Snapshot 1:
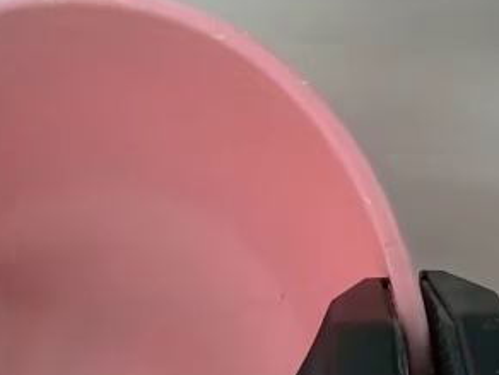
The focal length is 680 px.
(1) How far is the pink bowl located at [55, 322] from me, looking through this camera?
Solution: 149 mm
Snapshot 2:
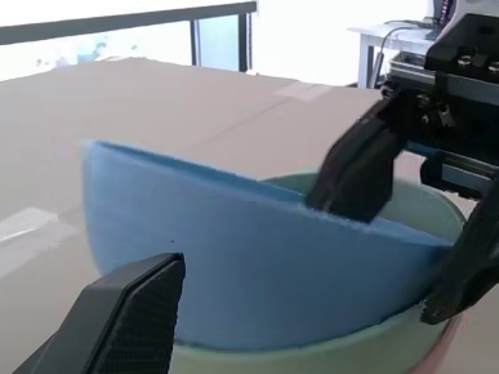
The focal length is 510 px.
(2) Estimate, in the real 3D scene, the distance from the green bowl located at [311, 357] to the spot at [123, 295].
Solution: 84 mm
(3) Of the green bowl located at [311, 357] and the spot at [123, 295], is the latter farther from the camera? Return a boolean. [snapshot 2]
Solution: false
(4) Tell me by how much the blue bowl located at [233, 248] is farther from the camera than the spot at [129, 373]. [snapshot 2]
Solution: 69 mm
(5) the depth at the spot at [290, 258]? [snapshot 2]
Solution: 138 mm
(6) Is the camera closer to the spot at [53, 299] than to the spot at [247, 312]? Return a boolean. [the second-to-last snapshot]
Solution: false
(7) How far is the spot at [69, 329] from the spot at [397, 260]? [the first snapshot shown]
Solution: 90 mm
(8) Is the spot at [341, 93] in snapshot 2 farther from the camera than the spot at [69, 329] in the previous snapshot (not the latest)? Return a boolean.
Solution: true
